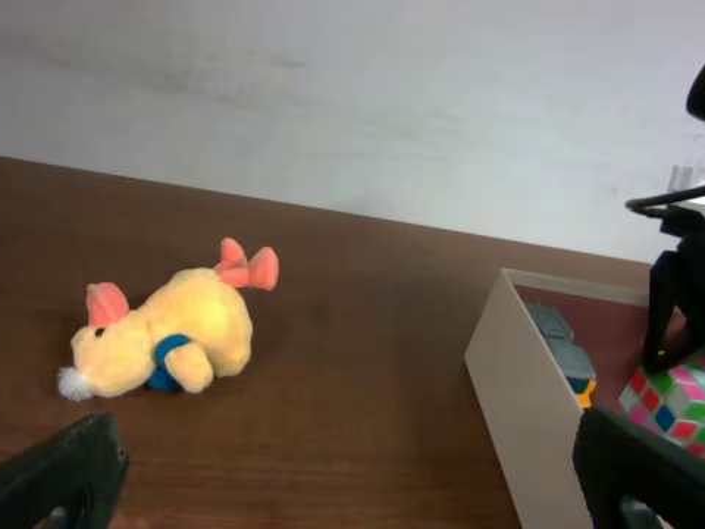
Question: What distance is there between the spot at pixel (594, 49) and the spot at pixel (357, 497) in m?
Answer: 0.545 m

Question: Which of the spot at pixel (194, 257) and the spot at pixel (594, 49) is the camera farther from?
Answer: the spot at pixel (594, 49)

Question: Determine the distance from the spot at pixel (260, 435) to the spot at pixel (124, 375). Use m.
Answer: 0.091 m

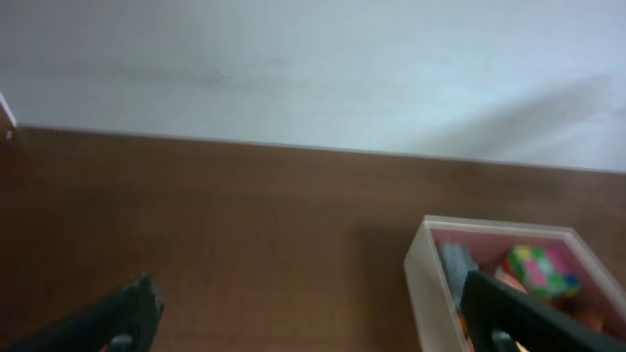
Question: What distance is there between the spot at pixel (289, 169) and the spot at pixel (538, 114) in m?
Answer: 0.484 m

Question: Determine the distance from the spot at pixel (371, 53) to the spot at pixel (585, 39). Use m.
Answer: 0.349 m

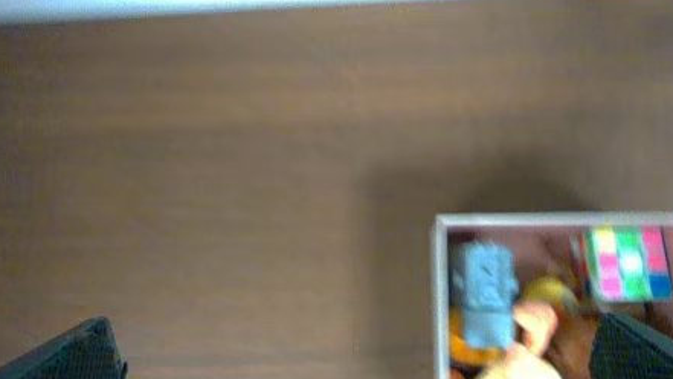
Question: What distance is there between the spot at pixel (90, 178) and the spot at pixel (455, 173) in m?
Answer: 0.382 m

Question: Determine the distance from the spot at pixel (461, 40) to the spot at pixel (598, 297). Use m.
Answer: 0.290 m

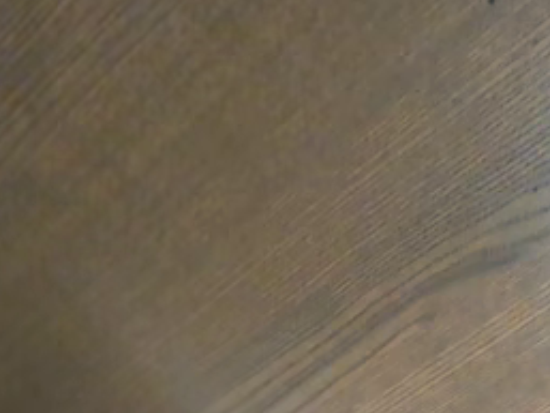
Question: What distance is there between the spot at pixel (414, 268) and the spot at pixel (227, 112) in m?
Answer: 0.104 m

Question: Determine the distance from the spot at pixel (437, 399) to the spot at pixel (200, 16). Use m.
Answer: 0.199 m

